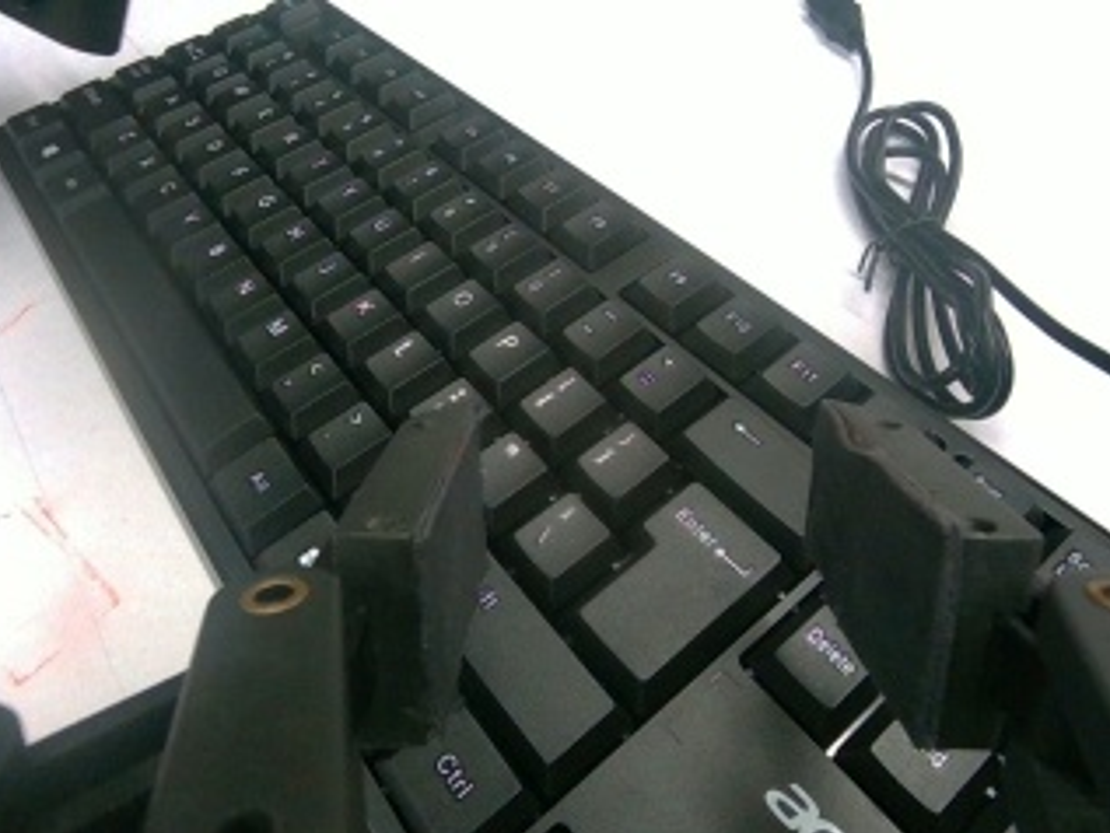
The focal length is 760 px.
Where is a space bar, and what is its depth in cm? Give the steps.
Pixel: (218, 421)
Edge pixels: (130, 351), (192, 310)
Span in the image = sqrt((192 - 130)^2 + (351 - 310)^2) = 74 px
Real span: about 1.7 cm
Distance = focal length * real span / span in the image = 760 * 1.7 / 74 = 17.5 cm
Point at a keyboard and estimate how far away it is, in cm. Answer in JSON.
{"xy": [348, 267], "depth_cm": 18.7}
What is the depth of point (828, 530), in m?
0.094
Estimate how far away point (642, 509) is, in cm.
14.3
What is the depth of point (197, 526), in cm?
15.3
